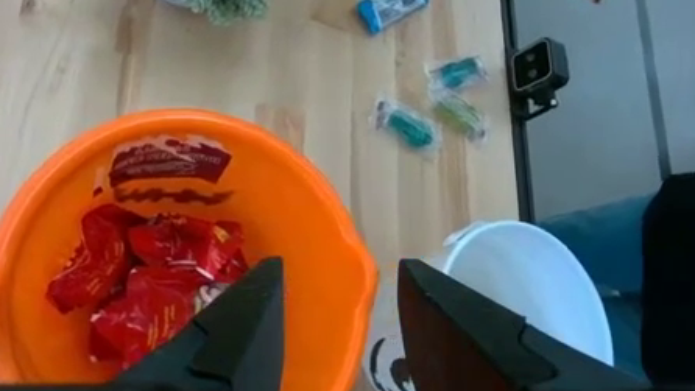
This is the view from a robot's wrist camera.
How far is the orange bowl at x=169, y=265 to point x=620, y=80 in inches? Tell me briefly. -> The actual distance between the orange bowl at x=169, y=265 and point x=620, y=80 is close to 92 inches.
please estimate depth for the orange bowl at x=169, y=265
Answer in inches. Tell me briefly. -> The orange bowl at x=169, y=265 lies at roughly 10 inches from the camera.
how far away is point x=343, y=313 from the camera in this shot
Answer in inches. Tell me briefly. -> The distance between the lens and point x=343, y=313 is 10 inches.
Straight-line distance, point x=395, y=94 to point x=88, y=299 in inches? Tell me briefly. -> Between point x=395, y=94 and point x=88, y=299, the distance is 12 inches.
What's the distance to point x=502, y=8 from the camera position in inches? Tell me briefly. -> The z-distance from the camera to point x=502, y=8 is 23 inches.
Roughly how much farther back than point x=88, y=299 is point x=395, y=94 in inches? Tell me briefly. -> The camera's distance to point x=395, y=94 is greater than its distance to point x=88, y=299 by 8 inches.
